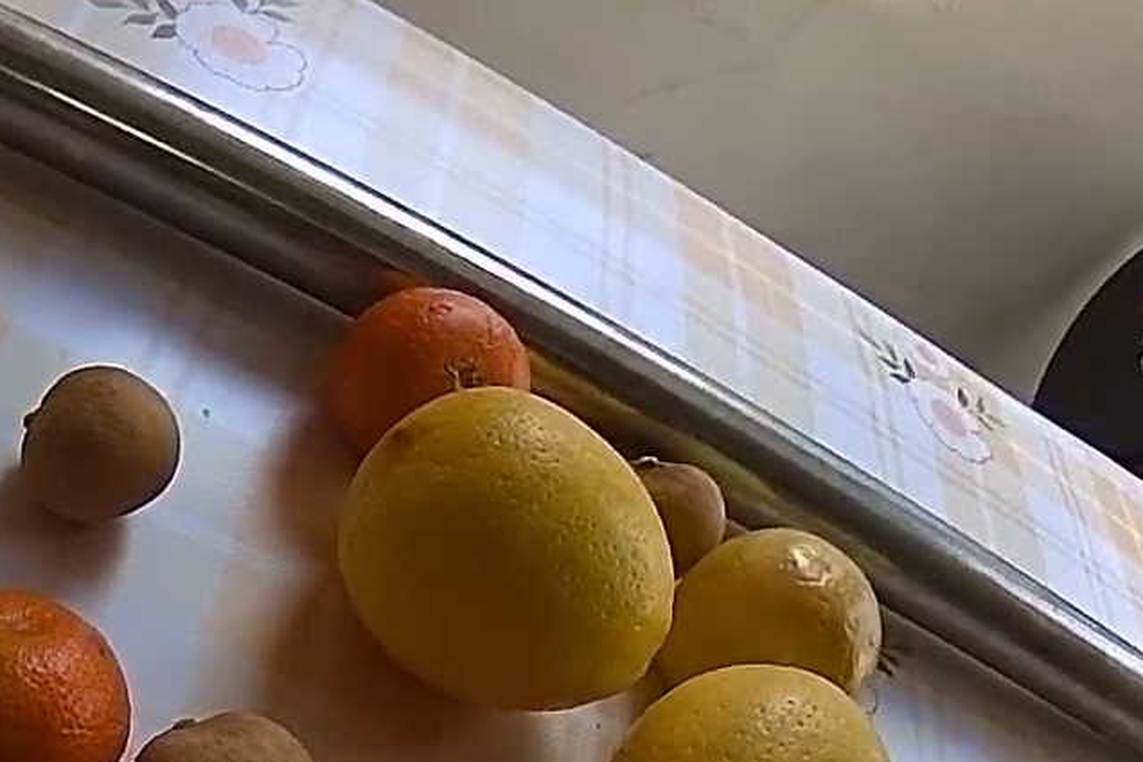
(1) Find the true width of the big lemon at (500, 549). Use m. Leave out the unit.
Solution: 0.061
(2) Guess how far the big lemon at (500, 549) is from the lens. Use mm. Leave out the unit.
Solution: 222
